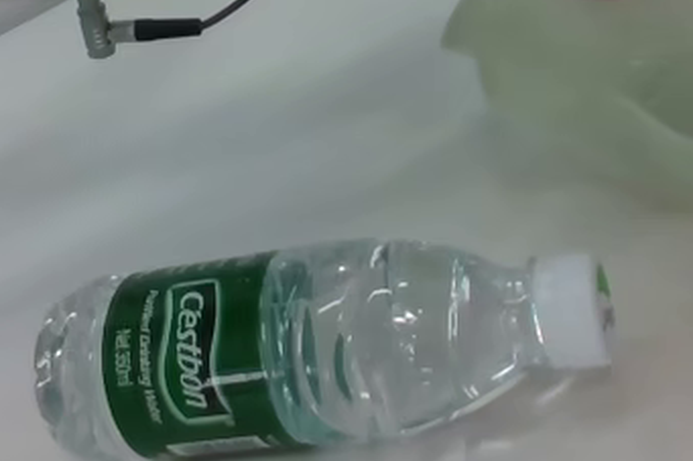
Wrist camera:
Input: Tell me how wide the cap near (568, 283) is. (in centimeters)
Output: 2.1 centimeters
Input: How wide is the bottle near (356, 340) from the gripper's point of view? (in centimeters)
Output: Best guess: 5.9 centimeters.
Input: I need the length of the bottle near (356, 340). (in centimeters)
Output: About 18.3 centimeters.
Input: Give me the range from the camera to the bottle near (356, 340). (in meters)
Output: About 0.362 meters from the camera.
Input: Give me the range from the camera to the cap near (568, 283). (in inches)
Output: 13.9 inches, roughly.
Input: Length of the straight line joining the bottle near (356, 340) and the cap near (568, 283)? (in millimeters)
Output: Approximately 63 millimeters.
